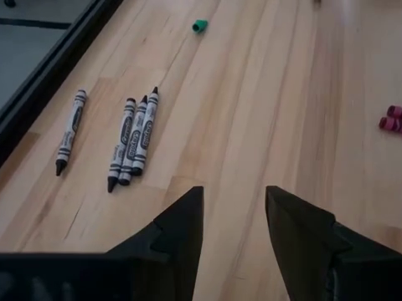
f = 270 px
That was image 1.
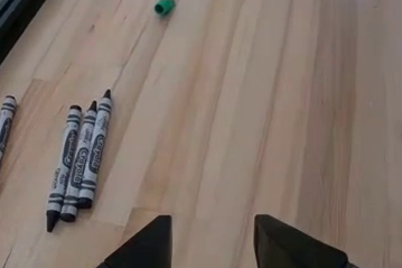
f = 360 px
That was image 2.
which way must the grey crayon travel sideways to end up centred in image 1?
Right

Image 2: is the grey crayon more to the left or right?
Left

